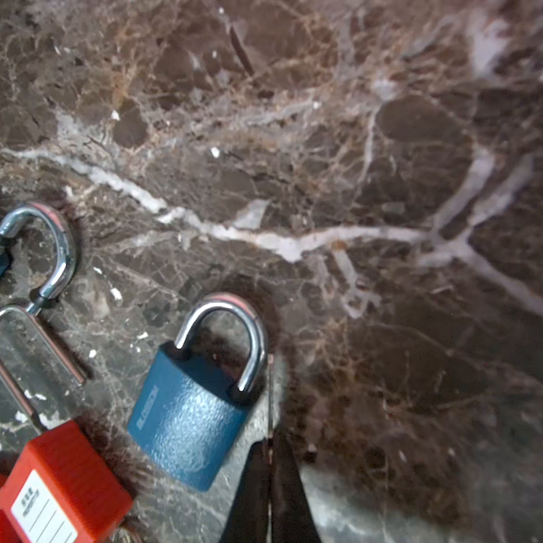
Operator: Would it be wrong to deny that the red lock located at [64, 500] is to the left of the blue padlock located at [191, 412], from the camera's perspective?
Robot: yes
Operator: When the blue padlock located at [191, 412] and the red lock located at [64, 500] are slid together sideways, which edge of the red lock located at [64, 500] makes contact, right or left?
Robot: right
